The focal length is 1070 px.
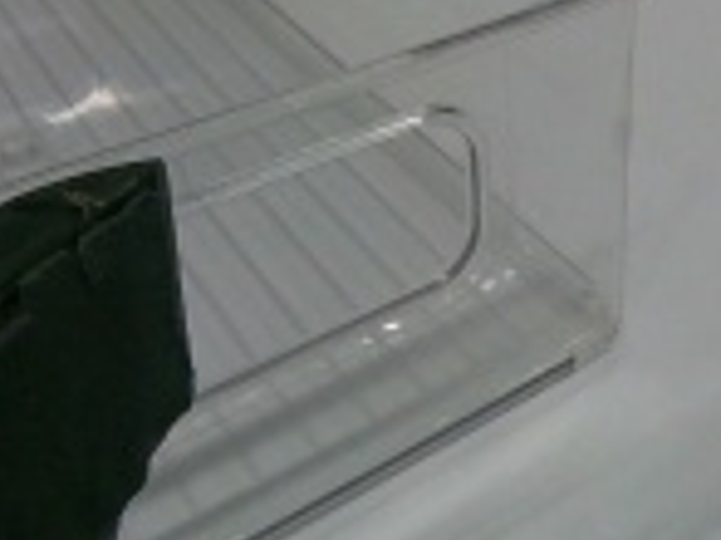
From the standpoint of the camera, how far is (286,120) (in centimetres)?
13.4

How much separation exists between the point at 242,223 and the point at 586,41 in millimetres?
109

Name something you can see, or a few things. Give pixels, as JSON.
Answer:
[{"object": "bin", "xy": [380, 41]}]

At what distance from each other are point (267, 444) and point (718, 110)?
141mm

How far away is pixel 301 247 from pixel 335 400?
0.191 feet

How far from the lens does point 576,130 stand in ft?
0.515

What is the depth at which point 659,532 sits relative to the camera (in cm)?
16.8

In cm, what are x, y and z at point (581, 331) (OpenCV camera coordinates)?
(4.0, 1.1, 19.2)

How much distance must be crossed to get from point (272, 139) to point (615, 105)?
0.179 feet

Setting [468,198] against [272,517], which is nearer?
[468,198]

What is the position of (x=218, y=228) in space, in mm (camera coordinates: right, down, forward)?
(-28, -9, 236)

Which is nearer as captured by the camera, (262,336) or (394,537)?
(394,537)

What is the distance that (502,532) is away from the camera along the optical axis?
0.568 ft

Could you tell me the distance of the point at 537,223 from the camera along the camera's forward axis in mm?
166

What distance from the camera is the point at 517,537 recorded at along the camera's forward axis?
0.172m

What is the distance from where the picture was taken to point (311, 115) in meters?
0.135

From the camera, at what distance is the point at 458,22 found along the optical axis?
21.0 cm

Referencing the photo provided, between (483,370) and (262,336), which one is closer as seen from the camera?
(483,370)
